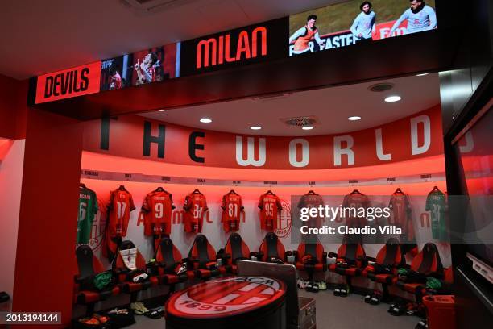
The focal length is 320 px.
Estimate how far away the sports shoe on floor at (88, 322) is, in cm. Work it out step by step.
Opposite edges: (79, 321), (99, 321)
Real size ~ 23.6 cm
Size in the image = 99 - 79 = 20 px
Distance from the camera = focal length * real size / size in the image = 320 * 23.6 / 20 = 377.6 cm
